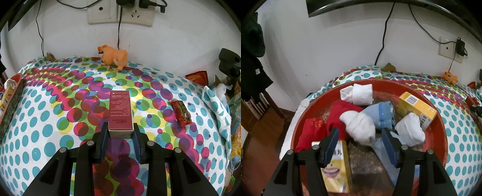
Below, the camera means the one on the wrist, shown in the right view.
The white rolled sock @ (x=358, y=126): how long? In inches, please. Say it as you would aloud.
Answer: three inches
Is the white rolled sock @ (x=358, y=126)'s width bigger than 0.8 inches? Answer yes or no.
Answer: yes
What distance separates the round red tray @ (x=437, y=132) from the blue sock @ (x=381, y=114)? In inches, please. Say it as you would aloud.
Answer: five inches
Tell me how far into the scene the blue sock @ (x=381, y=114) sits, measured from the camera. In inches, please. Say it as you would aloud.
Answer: six inches
